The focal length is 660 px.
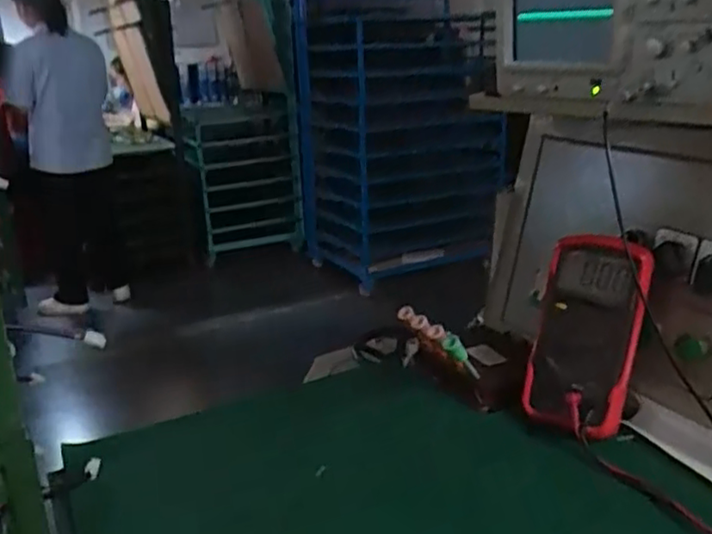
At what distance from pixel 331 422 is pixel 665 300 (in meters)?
0.366

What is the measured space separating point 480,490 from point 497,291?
1.072 ft

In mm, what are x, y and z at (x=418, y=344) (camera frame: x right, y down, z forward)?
(78, 96, 818)

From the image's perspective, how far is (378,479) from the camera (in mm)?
647

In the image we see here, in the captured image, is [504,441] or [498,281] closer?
[504,441]

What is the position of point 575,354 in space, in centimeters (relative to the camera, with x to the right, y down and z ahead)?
(22.5, 8.9, 67.0)

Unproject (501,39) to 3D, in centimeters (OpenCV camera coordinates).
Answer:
(15.6, -24.4, 70.3)

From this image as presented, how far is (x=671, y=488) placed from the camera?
58.9 cm

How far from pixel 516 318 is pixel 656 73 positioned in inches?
14.59

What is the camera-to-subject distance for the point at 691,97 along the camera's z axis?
58.3cm

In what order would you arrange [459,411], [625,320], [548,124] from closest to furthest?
1. [625,320]
2. [459,411]
3. [548,124]

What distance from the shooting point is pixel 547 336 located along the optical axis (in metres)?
0.685

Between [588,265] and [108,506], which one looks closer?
[108,506]

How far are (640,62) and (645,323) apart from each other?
0.242m

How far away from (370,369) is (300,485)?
21.5 cm

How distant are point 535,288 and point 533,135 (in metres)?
0.194

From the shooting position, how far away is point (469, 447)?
2.205 feet

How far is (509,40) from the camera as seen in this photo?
70.1cm

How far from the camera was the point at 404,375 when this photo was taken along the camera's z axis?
2.619ft

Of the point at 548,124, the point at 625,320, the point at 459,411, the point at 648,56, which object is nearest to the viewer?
the point at 648,56

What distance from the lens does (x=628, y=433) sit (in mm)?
650

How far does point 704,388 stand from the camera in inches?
24.56
